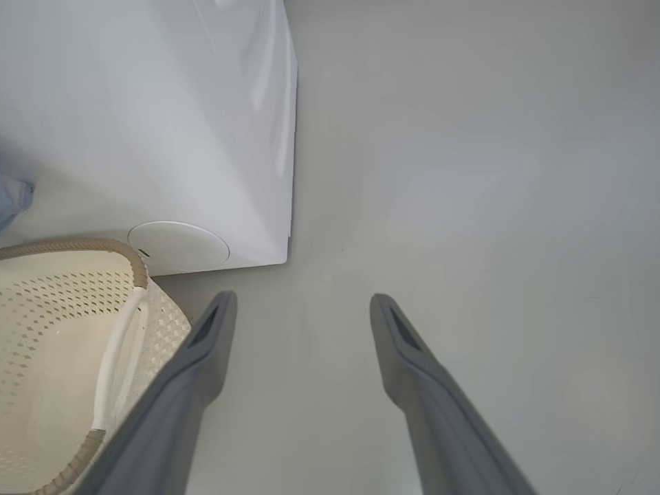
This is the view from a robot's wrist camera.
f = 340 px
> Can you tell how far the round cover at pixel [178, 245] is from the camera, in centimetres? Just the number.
35.8
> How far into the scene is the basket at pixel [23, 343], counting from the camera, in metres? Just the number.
0.392
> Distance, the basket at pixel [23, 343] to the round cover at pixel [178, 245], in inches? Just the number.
10.6
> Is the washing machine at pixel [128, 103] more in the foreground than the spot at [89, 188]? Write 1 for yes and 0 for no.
1
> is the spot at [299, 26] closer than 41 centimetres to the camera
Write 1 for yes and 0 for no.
0
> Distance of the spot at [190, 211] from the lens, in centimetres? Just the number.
30.9
